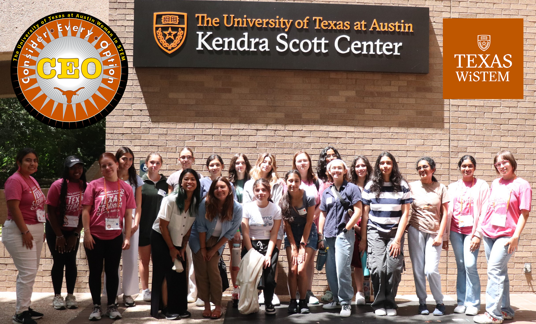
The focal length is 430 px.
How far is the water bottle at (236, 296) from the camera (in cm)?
546.5
